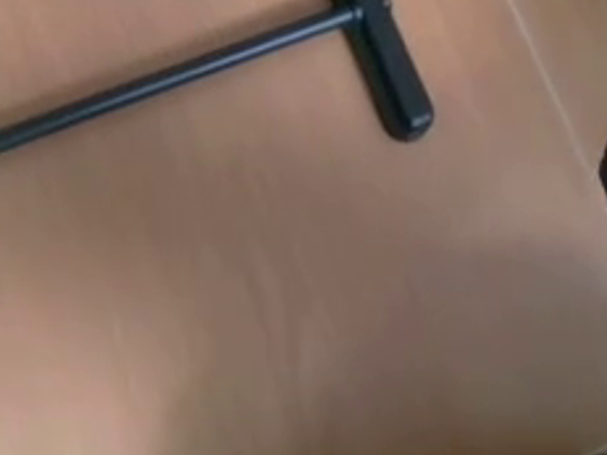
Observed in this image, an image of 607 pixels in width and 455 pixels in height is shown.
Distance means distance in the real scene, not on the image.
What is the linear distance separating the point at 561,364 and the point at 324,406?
21.2cm

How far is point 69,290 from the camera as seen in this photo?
0.72 m

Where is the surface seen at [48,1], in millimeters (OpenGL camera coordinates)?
(-230, 204, -749)

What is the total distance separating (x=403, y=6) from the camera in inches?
31.43

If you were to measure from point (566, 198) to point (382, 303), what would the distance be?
195mm

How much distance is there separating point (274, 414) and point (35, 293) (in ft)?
0.74

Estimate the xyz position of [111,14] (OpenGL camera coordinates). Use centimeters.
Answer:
(-17.3, 19.2, -75.6)

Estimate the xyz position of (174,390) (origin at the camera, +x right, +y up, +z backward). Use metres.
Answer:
(-0.109, -0.136, -0.726)

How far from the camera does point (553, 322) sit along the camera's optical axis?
78.2 cm

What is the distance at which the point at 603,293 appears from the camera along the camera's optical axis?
2.597 ft

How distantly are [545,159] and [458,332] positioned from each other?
17.8 cm

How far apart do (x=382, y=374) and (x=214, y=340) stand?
14.7cm

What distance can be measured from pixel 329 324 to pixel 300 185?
12.4 cm

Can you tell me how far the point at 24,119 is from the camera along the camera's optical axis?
735mm

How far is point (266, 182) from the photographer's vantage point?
0.76 meters

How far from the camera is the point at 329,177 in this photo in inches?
30.26

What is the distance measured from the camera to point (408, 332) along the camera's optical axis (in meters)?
0.76

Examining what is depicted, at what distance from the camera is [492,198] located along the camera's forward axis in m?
0.79
